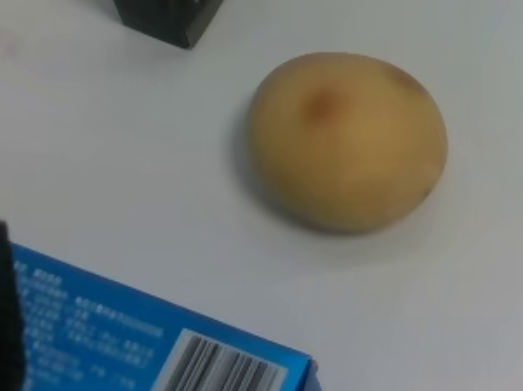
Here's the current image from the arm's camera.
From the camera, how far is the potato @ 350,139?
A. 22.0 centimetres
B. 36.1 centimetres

B

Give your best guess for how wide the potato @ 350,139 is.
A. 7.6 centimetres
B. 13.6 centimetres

A

